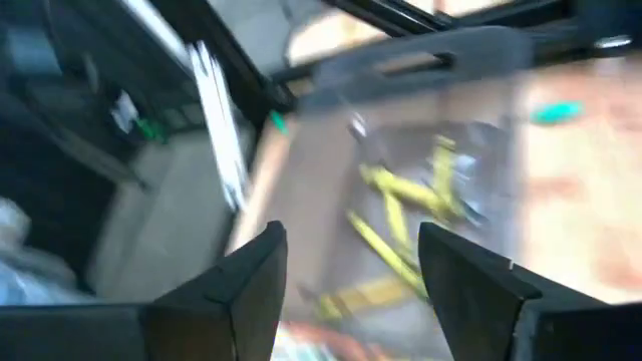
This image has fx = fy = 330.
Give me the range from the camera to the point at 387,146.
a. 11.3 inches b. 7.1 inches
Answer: a
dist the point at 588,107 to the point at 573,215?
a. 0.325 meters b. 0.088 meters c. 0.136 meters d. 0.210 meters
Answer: b
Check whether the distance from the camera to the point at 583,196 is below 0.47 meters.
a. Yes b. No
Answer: a
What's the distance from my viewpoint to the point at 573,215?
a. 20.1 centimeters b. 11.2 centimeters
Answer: a
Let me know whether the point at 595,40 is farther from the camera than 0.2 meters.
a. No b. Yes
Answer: b
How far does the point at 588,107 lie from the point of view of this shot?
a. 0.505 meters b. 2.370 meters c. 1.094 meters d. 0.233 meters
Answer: d
